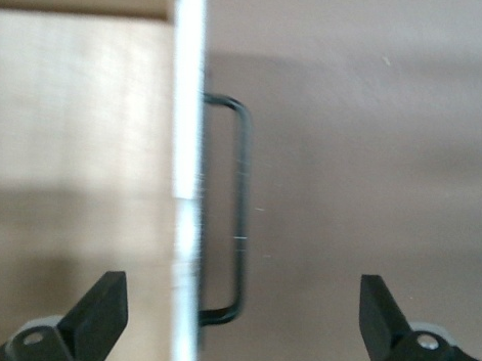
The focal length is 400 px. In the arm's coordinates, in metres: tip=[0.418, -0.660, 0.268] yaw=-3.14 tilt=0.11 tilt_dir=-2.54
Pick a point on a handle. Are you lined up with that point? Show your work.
Handle: at (236, 215)
Going straight down, the gripper lands at: (237, 199)
Offset right in the image: about -0.001 m
Offset up in the image: about -0.018 m
Image right, in the arm's axes = (cos(yaw), sin(yaw)) = (cos(-3.14), sin(-3.14)) = (-1.000, -0.002)
Image up, in the arm's axes = (-sin(yaw), cos(yaw)) = (0.002, -1.000)
Move = offset right * image right + offset up * image up = -0.001 * (-1.000, -0.002) + (-0.018) * (0.002, -1.000) = (0.001, 0.018) m
New position = tip + move = (0.418, -0.660) + (0.001, 0.018) = (0.419, -0.642) m
Length of the move = sqrt(0.001^2 + 0.018^2) = 0.018 m
Lined up (within 0.02 m)? 0.018 < 0.02, so yes
